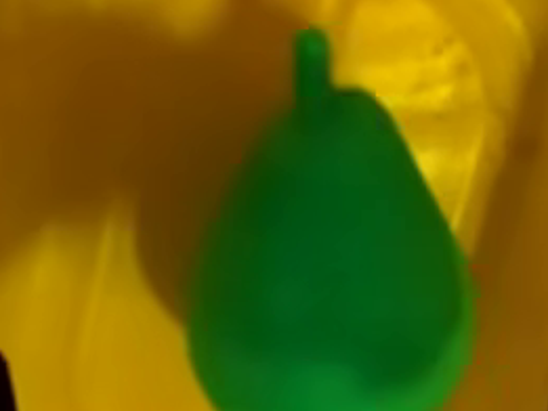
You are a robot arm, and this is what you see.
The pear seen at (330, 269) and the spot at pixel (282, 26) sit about 7.3 cm from each other.
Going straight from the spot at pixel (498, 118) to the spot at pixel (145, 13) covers 9.8 cm.
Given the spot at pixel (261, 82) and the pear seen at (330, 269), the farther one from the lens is the spot at pixel (261, 82).
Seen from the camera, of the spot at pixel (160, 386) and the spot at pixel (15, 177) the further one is the spot at pixel (160, 386).
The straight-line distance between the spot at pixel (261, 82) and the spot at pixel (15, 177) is 6.5 cm.
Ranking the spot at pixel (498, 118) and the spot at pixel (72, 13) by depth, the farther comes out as the spot at pixel (498, 118).
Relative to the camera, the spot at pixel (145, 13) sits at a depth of 19.3 cm.
